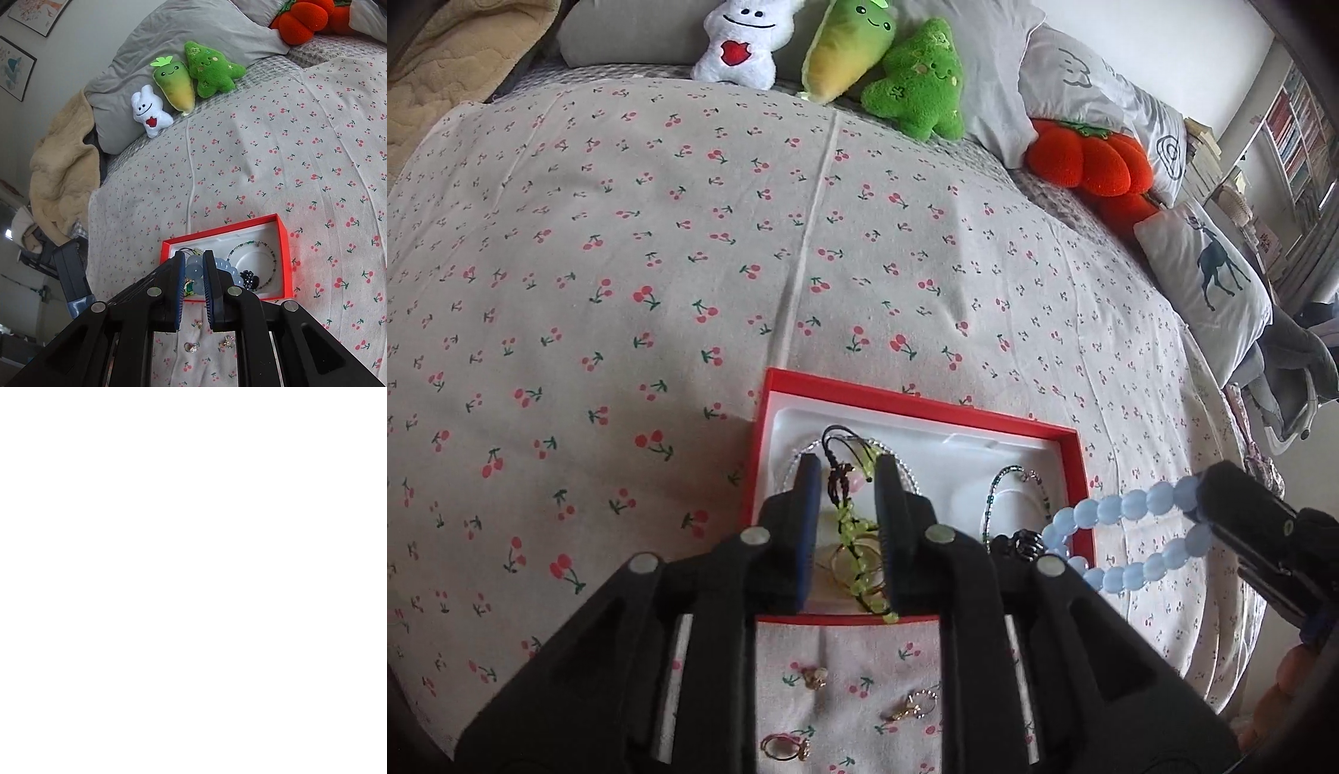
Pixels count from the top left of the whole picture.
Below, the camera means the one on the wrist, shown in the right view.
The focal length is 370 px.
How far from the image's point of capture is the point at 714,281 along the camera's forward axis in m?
0.205

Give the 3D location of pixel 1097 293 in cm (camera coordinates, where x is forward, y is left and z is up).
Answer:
(37.5, -31.4, 10.2)

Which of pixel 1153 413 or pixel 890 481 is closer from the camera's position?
pixel 890 481

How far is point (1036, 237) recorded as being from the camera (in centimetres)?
34.6

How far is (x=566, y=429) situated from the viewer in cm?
13.5

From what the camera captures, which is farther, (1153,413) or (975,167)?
(975,167)

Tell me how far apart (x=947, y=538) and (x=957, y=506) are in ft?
0.303

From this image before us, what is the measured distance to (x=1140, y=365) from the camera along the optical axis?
0.364m

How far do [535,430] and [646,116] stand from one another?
275 millimetres

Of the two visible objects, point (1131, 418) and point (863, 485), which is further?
point (1131, 418)

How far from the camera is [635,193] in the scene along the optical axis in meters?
0.217

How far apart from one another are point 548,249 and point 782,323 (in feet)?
0.564

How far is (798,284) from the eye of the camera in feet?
0.740

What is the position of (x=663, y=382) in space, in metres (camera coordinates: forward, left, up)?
(0.167, 0.092, -0.003)

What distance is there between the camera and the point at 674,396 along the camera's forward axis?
0.166m

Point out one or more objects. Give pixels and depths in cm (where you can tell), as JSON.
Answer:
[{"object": "red box", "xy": [922, 410], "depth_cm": 16.0}, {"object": "green bead bracelet", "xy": [857, 536]}]

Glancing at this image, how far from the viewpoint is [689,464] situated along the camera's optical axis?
0.506ft

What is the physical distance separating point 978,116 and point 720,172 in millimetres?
490
